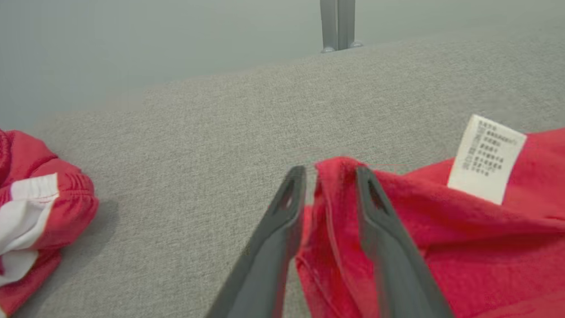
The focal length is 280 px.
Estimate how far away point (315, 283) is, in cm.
12.8
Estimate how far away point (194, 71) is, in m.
0.583
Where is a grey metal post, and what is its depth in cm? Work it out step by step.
Position in the image: (337, 6)
Endpoints: (320, 8), (355, 8)
Size in the image = 355 - 320 = 35 px
Physical size ~ 7.5 cm
Distance = focal length * physical size / size in the image = 280 * 7.5 / 35 = 60.0 cm
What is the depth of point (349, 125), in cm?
21.9
